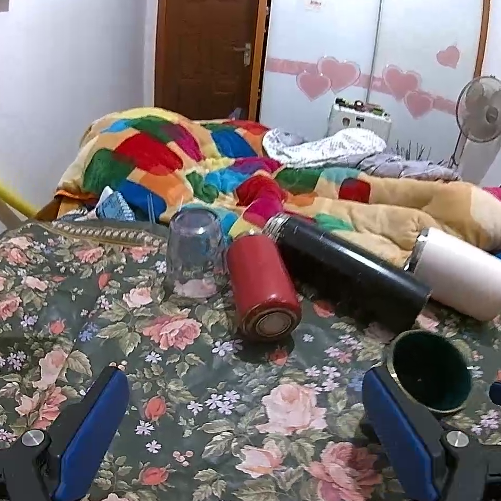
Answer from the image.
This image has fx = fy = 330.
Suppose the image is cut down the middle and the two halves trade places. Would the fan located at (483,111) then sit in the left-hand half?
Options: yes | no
yes
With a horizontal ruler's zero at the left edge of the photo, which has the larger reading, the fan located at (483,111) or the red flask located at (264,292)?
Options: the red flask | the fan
the fan
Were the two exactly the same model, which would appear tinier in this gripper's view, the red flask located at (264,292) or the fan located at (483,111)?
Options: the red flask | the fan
the fan
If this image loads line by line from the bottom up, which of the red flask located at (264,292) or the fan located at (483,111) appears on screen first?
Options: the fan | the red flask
the red flask
